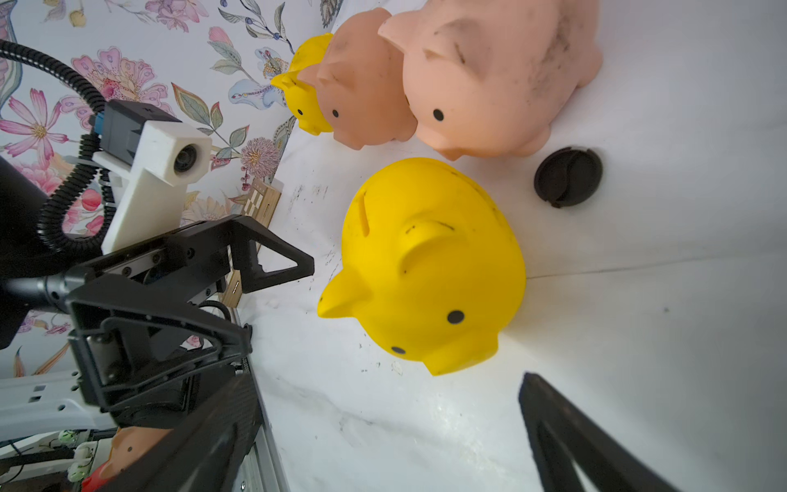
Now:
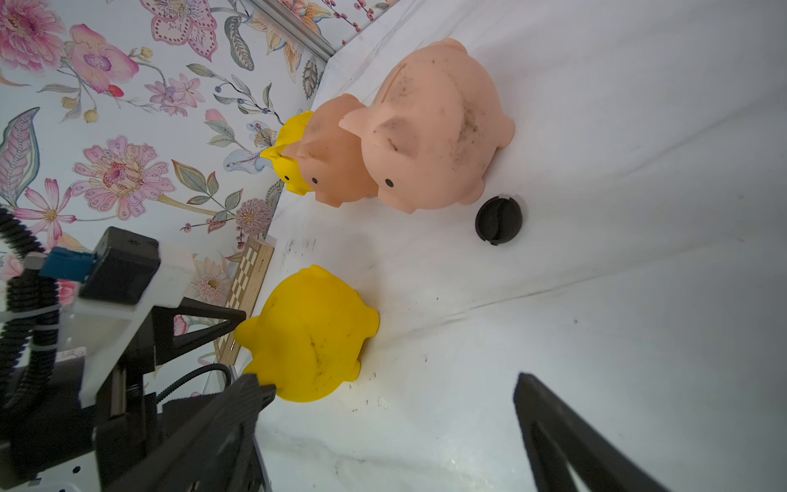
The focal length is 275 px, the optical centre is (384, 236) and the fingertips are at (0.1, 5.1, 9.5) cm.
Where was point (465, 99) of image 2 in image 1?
[563, 1]
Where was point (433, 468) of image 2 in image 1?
[453, 445]
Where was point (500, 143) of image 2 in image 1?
[581, 80]
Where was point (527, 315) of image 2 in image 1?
[596, 295]
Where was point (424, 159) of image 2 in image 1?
[493, 82]
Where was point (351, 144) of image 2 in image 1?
[384, 71]
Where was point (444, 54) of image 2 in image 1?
out of view
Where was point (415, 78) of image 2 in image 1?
out of view
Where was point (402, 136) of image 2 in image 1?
[472, 44]
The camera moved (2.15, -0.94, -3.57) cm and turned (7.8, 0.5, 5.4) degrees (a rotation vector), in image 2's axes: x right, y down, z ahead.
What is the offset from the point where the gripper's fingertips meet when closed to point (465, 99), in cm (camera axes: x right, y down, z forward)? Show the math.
Same point in image 1: (563, 1)
Lens distortion: small
Without the rotation = (563, 1) rotated by (-7.8, -0.5, -5.4) degrees = (523, 47)
Parallax in x = 523 − 465 = 58 px
Pixels from centre = 523 − 384 = 139 px
Depth = (focal length × move right − pixels from centre × move ahead) ÷ parallax = (275 × 2.15 − 139 × (-3.57)) ÷ 58 = (591.25 − (-496.23)) ÷ 58 = 1087.48 ÷ 58 = 18.7 cm
Right of the camera ≈ 5.5 cm
Down from the camera ≈ -8.7 cm
From the fingertips = (right, down, depth) − fingertips = (5.5, -8.7, 18.7) − (0.1, 5.1, 9.5) = (5.4, -13.8, 9.2) cm
Between the fingers? no
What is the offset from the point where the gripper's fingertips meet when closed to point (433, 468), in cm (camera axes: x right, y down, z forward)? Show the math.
Same point in image 1: (453, 445)
Lens distortion: small
Without the rotation = (453, 445) rotated by (-7.8, -0.5, -5.4) degrees = (482, 502)
Parallax in x = 482 − 433 = 49 px
Pixels from centre = 482 − 384 = 98 px
Depth = (focal length × move right − pixels from centre × move ahead) ÷ parallax = (275 × 2.15 − 98 × (-3.57)) ÷ 49 = (591.25 − (-349.86)) ÷ 49 = 941.11 ÷ 49 = 19.2 cm
Right of the camera ≈ 3.5 cm
Down from the camera ≈ 15.2 cm
From the fingertips = (right, down, depth) − fingertips = (3.5, 15.2, 19.2) − (0.1, 5.1, 9.5) = (3.4, 10.1, 9.7) cm
Between the fingers? no
